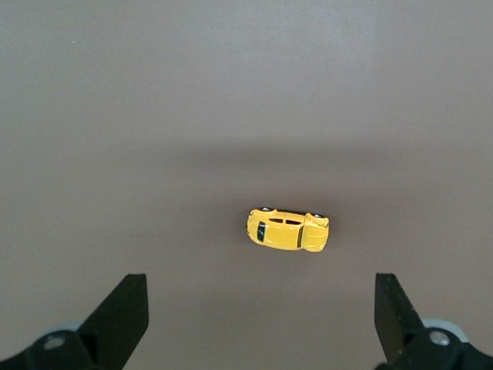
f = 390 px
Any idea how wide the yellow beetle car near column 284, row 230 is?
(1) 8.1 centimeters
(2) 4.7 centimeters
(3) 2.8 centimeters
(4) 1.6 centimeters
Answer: 2
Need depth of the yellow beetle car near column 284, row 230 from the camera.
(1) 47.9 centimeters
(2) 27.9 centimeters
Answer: 1
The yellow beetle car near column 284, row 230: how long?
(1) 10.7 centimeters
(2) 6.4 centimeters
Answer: 1
